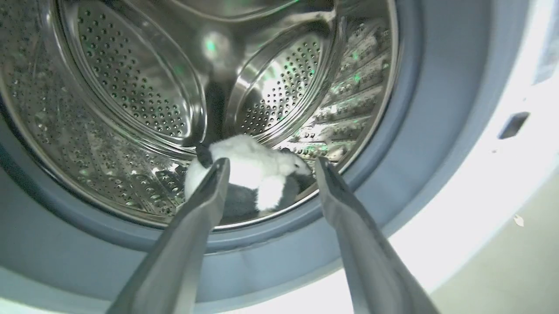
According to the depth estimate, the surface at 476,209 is 21cm from the camera.
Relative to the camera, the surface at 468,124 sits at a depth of 15cm.
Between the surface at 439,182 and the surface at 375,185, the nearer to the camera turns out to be the surface at 439,182.
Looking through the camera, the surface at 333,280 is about 23cm away.
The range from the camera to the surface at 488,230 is 21cm.
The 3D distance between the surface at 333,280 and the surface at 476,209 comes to 17cm.
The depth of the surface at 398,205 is 20cm.
